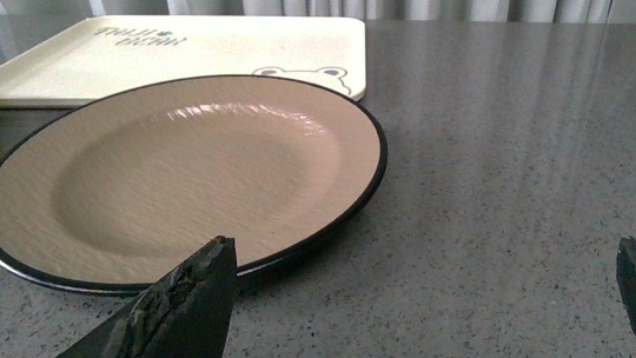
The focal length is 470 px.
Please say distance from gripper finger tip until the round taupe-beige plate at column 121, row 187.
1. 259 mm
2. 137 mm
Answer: 1
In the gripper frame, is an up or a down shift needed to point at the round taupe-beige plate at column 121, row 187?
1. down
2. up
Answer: 1
